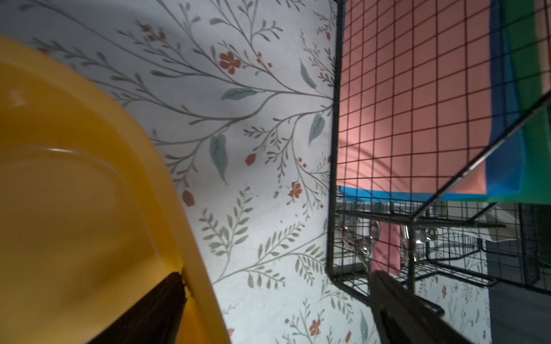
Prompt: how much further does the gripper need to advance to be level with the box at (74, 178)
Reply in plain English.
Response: Measured along the approach axis, the fingertips are short of the box at (74, 178) by 22 mm.

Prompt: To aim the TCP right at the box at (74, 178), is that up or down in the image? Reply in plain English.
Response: To line up on the box at (74, 178), the camera view shows the gripper should go up.

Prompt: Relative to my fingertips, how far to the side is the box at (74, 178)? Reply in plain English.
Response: Taken left-right from the claw, the box at (74, 178) is located 101 mm to the left.

